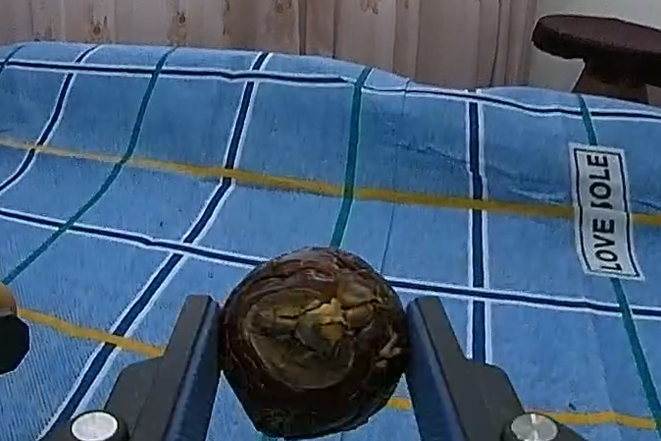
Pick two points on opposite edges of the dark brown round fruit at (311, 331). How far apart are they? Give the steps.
Real size: about 3.7 cm
Edges: (294, 252), (333, 433)
Size in the image = sqrt((333 - 294)^2 + (433 - 252)^2) = 185 px
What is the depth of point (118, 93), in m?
0.43
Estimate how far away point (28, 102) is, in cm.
44.7
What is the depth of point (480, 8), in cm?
208.5
